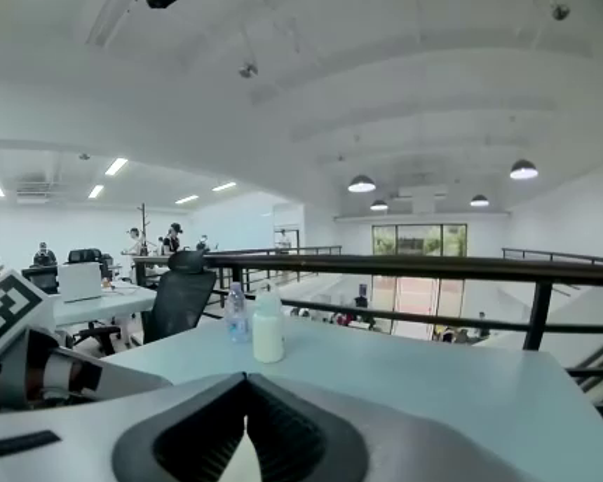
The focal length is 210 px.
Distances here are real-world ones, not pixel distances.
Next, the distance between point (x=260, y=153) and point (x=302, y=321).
366.1 centimeters
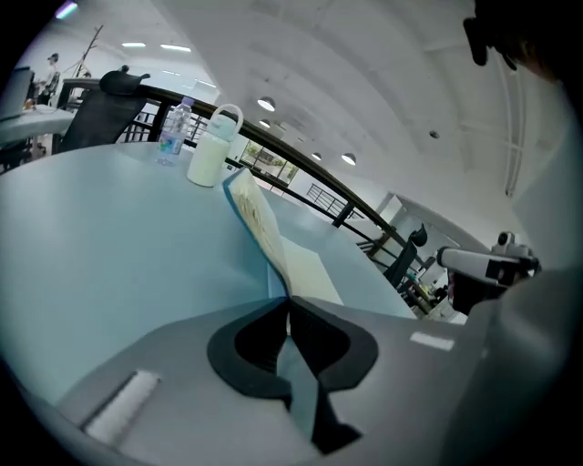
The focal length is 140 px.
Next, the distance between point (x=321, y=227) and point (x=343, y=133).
573.2 centimeters
